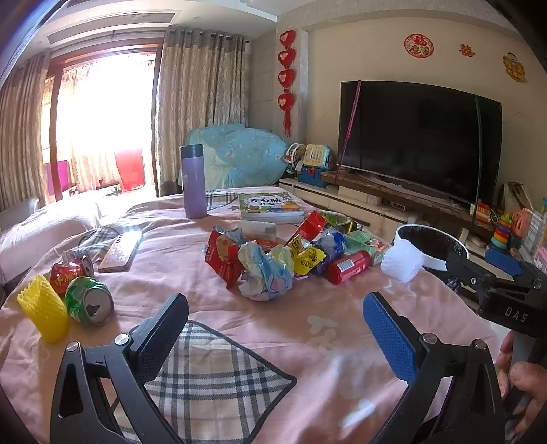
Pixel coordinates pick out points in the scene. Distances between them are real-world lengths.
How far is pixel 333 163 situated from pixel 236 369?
1641mm

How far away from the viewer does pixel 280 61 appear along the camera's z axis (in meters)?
1.54

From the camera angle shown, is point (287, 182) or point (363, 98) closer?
point (363, 98)

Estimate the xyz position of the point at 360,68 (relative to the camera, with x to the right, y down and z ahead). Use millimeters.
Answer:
(651, -1283, 1166)

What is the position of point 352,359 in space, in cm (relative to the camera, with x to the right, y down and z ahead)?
(8.6, 14.2, 19.7)

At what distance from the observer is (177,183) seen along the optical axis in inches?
81.20

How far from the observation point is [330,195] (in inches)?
55.69

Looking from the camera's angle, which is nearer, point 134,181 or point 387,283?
point 387,283

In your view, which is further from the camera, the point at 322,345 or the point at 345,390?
the point at 322,345

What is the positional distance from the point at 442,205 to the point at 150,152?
2.62 metres

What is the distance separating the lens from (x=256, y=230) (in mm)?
421

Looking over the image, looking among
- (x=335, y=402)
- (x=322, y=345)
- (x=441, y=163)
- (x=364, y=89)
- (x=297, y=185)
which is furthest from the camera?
(x=297, y=185)

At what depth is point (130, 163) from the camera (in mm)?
2438

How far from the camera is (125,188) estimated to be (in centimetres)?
253.9

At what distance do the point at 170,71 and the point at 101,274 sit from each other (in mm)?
2212

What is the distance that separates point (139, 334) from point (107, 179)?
344.1 centimetres

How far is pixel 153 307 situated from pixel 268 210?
345 millimetres

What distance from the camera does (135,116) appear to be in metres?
2.06

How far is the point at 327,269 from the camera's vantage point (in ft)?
1.09

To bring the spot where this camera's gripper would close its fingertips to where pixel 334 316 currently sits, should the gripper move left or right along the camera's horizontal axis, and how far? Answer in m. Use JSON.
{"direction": "right", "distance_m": 0.076}

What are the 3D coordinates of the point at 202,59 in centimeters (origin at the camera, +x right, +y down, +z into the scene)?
(-81.3, -191.8, 162.2)

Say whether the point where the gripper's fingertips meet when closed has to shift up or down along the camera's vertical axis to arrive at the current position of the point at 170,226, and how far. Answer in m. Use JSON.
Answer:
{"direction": "up", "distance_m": 0.054}

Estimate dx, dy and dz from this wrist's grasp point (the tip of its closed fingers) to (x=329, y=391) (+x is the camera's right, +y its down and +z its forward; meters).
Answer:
(0.054, 0.126, 0.035)

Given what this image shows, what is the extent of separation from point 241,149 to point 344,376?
184.2cm

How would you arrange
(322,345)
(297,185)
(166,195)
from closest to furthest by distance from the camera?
1. (322,345)
2. (297,185)
3. (166,195)

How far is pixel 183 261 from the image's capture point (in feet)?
1.23

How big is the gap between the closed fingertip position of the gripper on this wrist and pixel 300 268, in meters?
0.19
